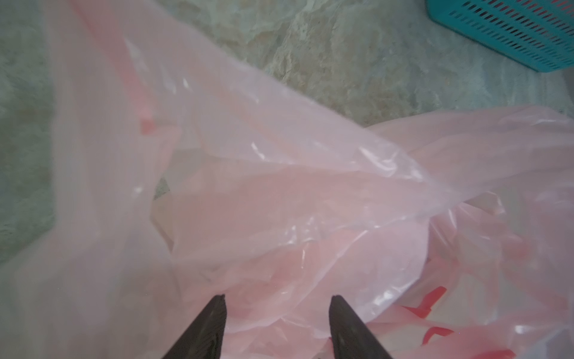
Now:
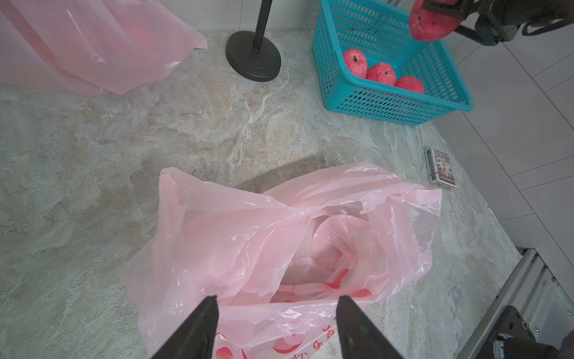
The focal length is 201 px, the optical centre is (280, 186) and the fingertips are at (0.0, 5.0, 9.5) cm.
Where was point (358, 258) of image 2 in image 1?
[461, 272]
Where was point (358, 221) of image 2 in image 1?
[477, 214]
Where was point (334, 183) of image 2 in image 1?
[502, 139]
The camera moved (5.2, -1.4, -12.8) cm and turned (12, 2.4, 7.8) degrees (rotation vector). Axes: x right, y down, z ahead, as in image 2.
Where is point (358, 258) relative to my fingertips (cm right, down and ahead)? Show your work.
In image 1: (461, 272)
Lens distortion: small
Without the rotation = (461, 272) rotated by (-12, -2.4, -7.8) degrees = (478, 294)
Disparity in x = 478 - 358 = 120 px
Pixels from centre = 478 - 280 = 198 px
Depth = (focal length * move right - pixels from centre * move ahead) / disparity = (201 * 5.2 - 198 * (-12.8)) / 120 = (1045.2 - (-2534.4)) / 120 = 3579.6 / 120 = 29.8 cm
Right of the camera ~ 11.6 cm
Down from the camera ~ 10.0 cm
From the fingertips = (right, down, depth) - fingertips = (11.6, 10.0, 29.8) - (0.0, 5.0, 9.5) = (11.6, 5.0, 20.3) cm
Would closing now pinch that exact spot? no
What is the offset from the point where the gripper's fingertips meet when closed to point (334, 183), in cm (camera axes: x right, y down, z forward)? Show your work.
In image 1: (502, 139)
Lens distortion: small
Without the rotation = (502, 139) rotated by (-12, -2.4, -7.8) degrees = (471, 156)
Disparity in x = 471 - 334 = 137 px
Pixels from centre = 471 - 280 = 191 px
Depth = (focal length * move right - pixels from centre * move ahead) / disparity = (201 * 5.2 - 191 * (-12.8)) / 137 = (1045.2 - (-2444.8)) / 137 = 3490 / 137 = 25.5 cm
Right of the camera = (x - centre x) * depth / focal length = (334 - 280) * 25.5 / 201 = 6.9 cm
Down from the camera = (y - centre y) * depth / focal length = (183 - 186) * 25.5 / 201 = -0.4 cm
From the fingertips = (right, down, depth) - fingertips = (6.9, -0.4, 25.5) - (0.0, 5.0, 9.5) = (6.9, -5.4, 16.0) cm
Would closing now pinch that exact spot? no
